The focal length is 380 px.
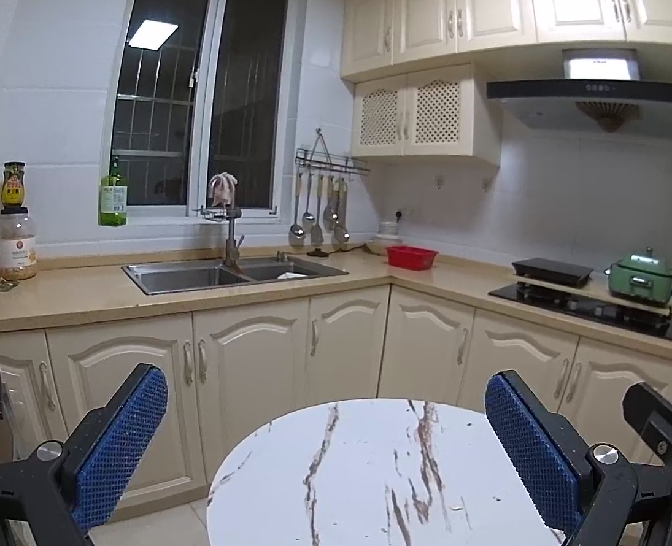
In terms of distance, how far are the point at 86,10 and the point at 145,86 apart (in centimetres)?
50.6

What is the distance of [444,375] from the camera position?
5.329 feet

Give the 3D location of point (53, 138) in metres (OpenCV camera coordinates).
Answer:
(-1.158, -0.552, 1.258)

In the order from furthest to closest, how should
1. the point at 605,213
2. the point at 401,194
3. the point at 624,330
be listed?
the point at 401,194 > the point at 605,213 > the point at 624,330

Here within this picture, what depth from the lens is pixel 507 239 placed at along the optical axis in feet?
6.460

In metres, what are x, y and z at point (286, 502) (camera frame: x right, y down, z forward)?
(-0.065, 0.313, 0.477)

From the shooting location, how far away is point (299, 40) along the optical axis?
1.961 meters

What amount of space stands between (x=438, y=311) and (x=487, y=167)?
91.6cm

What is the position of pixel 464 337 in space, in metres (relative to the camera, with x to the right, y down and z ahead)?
(0.521, 0.262, 1.539)

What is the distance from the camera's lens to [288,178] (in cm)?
209.3

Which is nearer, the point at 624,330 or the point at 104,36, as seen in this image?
the point at 624,330

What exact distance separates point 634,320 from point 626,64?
986 millimetres

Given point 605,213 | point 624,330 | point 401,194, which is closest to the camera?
point 624,330

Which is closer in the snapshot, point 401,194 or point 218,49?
point 218,49

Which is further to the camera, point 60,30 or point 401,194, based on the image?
point 401,194

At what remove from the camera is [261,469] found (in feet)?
1.762

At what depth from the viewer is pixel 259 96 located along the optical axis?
194.5 cm

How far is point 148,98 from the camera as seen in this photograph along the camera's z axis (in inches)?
61.78

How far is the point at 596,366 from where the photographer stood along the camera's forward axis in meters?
1.137

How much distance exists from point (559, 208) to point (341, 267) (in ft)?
3.714

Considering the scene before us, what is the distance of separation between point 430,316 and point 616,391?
2.758 ft

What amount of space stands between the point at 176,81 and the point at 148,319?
121.0 cm

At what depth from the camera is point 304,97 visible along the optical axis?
2.031 meters
